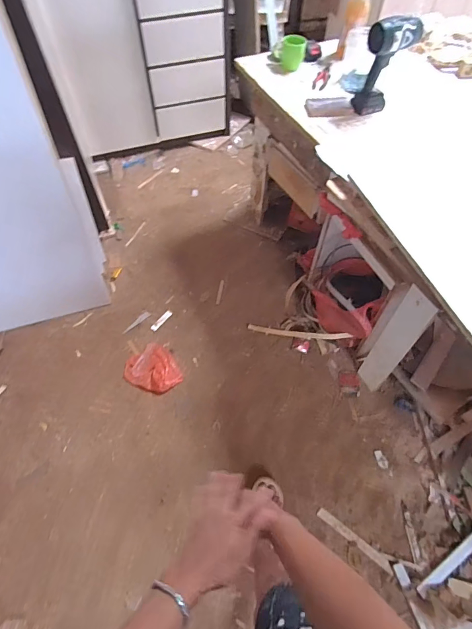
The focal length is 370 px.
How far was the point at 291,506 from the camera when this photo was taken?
4.435 feet

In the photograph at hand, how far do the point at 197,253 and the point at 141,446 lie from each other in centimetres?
111.9

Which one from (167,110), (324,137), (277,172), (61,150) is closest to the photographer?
(324,137)

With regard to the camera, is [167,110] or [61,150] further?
[167,110]

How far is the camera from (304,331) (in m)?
1.809

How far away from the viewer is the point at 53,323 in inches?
74.46

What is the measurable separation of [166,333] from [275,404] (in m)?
0.641

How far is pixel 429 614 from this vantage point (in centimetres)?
118.2

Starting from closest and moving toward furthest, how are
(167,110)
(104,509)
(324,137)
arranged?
(324,137) → (104,509) → (167,110)

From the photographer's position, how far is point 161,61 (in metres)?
2.323

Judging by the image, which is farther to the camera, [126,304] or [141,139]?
[141,139]

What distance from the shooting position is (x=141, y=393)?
1.652m

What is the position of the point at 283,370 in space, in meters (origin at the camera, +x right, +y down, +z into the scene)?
(0.218, 0.258, 1.697)

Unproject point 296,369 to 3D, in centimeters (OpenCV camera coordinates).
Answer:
(28.0, 25.3, 170.2)

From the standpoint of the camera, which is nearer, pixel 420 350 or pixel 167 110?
pixel 420 350

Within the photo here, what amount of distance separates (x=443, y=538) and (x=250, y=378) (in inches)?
36.24

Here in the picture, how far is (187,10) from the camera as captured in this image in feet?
6.910

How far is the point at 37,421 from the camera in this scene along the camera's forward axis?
1582 mm

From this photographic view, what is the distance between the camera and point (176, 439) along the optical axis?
5.032ft

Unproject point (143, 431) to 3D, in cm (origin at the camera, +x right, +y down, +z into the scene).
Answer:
(-39.3, 50.1, 156.8)

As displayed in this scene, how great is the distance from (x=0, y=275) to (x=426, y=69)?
210.9 centimetres

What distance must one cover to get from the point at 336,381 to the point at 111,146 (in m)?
2.194

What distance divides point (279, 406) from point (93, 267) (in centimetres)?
117.8
